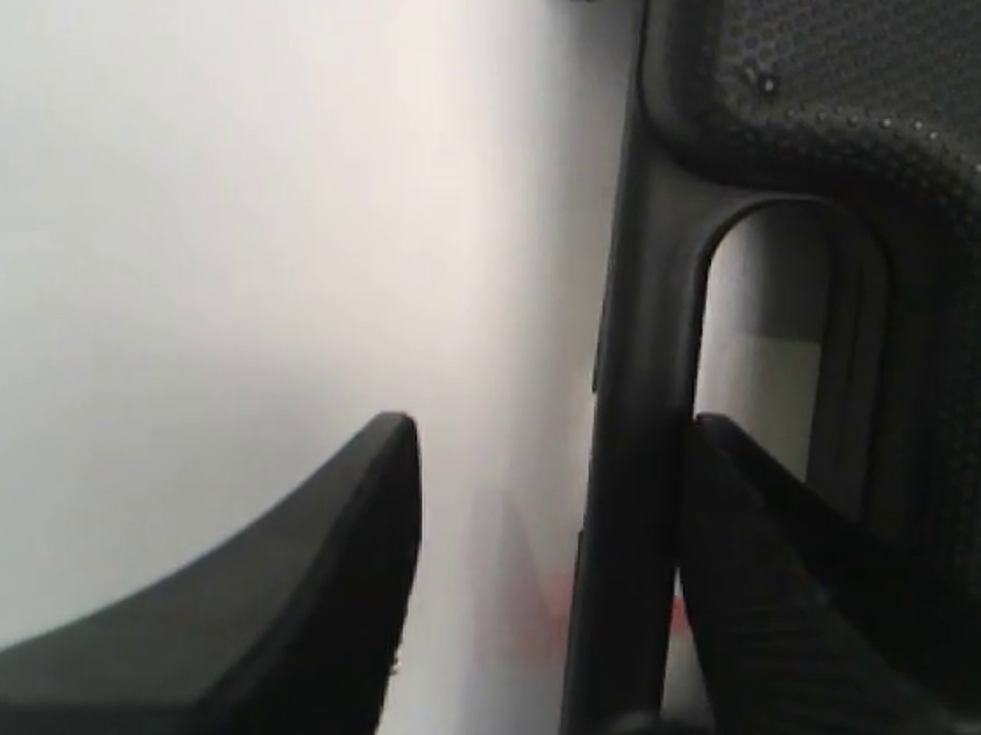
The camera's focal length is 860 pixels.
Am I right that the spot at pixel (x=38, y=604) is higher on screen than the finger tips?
No.
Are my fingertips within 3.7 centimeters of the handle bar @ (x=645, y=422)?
Yes.
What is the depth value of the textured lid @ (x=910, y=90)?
Approximately 9.9 centimeters.
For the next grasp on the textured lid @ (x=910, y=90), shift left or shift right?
Right.
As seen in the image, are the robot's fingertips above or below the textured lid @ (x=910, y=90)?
Below.
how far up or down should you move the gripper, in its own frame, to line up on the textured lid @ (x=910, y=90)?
Up by 5.9 centimeters.
